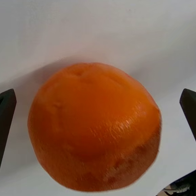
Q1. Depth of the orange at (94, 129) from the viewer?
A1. approximately 97 mm

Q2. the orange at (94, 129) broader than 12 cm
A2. no

